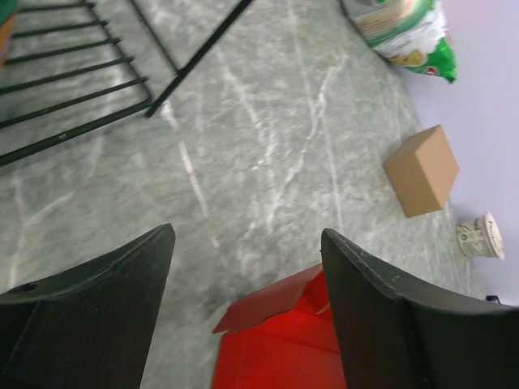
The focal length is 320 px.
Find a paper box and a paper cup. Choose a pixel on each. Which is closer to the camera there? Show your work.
Paper box: at (278, 344), depth: about 25.0 cm
Paper cup: at (480, 239), depth: about 58.8 cm
Compare the depths: 25.0 < 58.8
Closer to the camera: paper box
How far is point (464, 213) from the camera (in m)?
0.677
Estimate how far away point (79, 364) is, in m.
0.075
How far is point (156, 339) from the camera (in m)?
0.193
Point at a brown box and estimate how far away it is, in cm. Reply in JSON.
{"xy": [422, 169], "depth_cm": 44.3}
